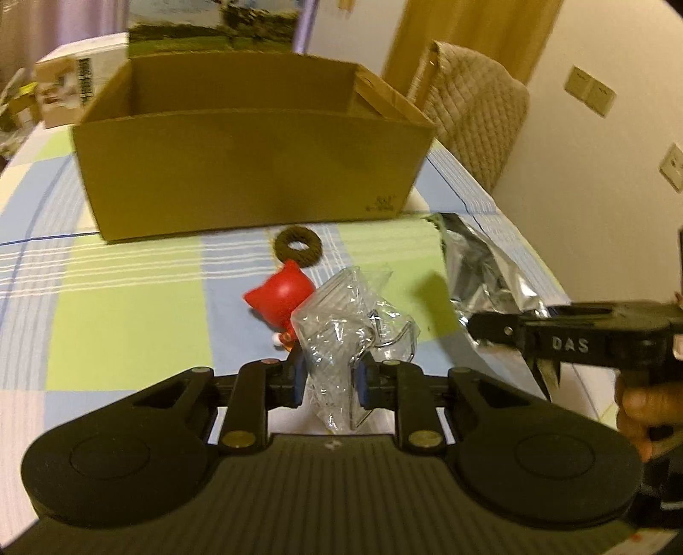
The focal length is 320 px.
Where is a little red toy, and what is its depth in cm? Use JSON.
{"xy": [285, 290], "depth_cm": 22.8}
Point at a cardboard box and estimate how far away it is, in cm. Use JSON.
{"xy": [191, 141], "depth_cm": 21.5}
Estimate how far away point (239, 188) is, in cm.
27.0
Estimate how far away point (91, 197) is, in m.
0.21
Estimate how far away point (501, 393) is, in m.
0.08
